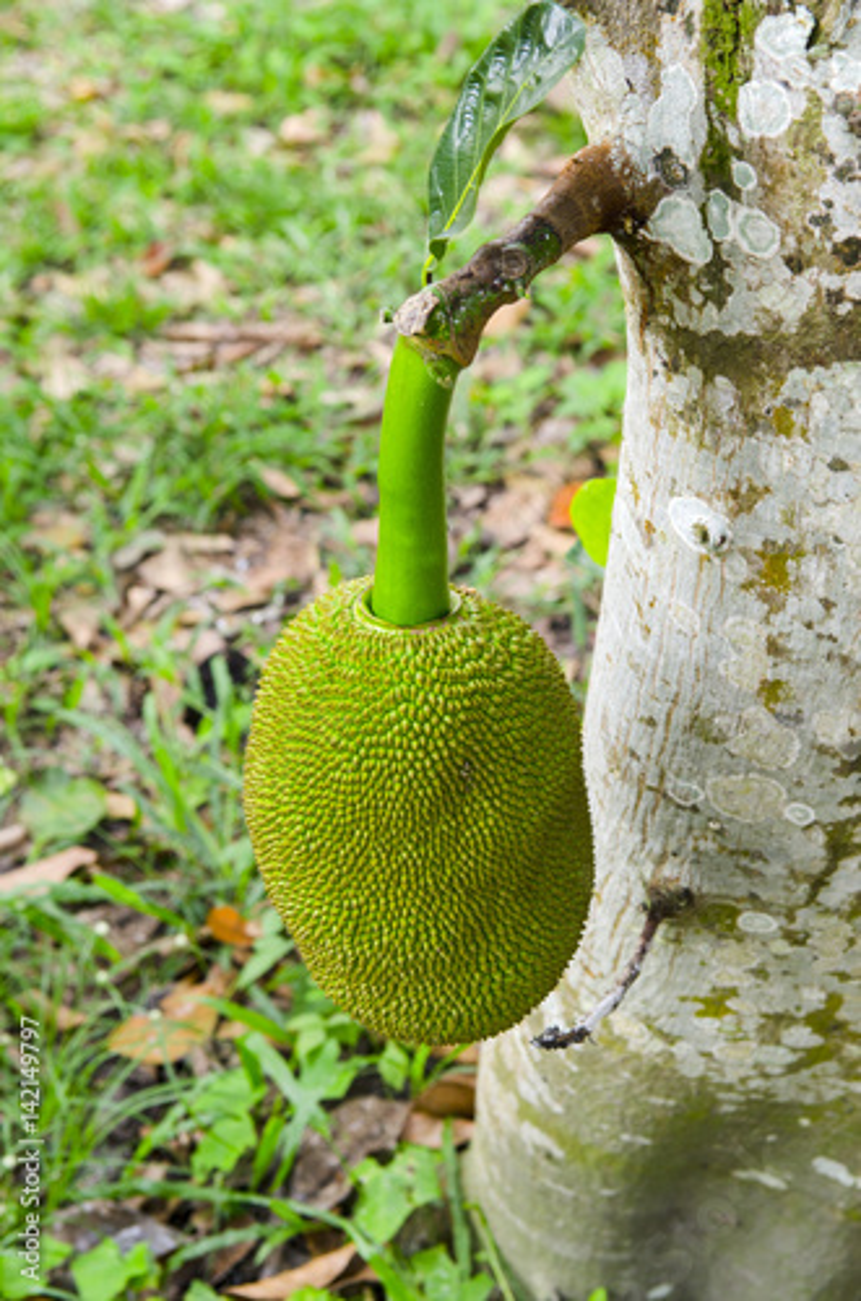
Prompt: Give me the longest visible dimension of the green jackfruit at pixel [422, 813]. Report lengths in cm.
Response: 26.8

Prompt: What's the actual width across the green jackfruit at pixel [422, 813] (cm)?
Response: 18.9

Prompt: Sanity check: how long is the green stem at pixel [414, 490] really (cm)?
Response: 14.7

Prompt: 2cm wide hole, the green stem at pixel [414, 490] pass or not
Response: no

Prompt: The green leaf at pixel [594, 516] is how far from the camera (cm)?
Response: 128.2

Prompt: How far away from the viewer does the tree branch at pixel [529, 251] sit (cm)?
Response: 93.2

